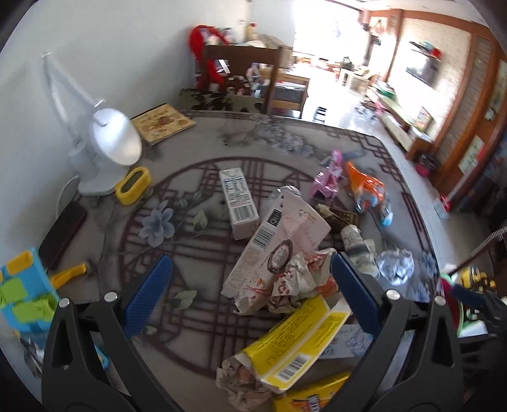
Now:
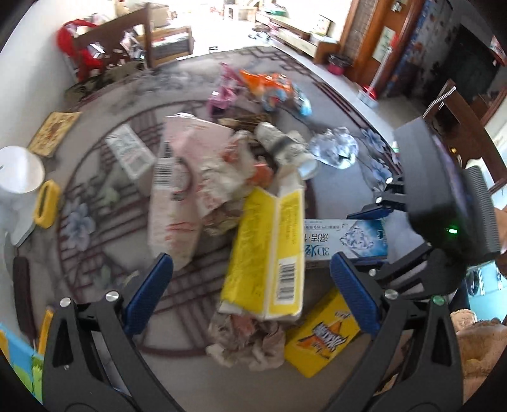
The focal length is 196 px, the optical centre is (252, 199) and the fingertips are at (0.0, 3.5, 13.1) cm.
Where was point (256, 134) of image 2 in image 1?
[342, 233]
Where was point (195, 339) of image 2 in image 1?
[213, 363]
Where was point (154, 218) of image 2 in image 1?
[238, 267]
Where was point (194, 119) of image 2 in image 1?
[306, 204]
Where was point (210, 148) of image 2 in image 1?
[310, 242]
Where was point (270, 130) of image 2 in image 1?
[355, 234]
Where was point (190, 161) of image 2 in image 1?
[294, 246]
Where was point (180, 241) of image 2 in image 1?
[258, 301]
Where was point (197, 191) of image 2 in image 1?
[280, 277]
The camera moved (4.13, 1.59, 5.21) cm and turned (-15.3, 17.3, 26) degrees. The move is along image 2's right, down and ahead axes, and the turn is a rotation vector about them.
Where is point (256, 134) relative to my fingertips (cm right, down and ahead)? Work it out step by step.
Same point in image 1: (342, 233)
Lens distortion: too large to triangulate
Estimated depth ≈ 27.7 cm
Right of the camera ≈ 0.6 cm
Down from the camera ≈ -9.5 cm
Offset = (right, down, depth) - fingertips = (0.6, -9.5, 27.7) - (0.0, 3.5, 13.1) = (0.6, -13.0, 14.6) cm
Between the fingers? no
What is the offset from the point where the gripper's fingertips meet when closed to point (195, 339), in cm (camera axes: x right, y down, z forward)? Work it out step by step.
Same point in image 1: (213, 363)
Lens distortion: too large to triangulate
Estimated depth ≈ 17.5 cm
Right of the camera ≈ -6.5 cm
Down from the camera ≈ 16.1 cm
Offset = (right, down, depth) - fingertips = (-6.5, 16.1, 17.5) - (0.0, 3.5, 13.1) = (-6.5, 12.6, 4.4) cm
Between the fingers? no
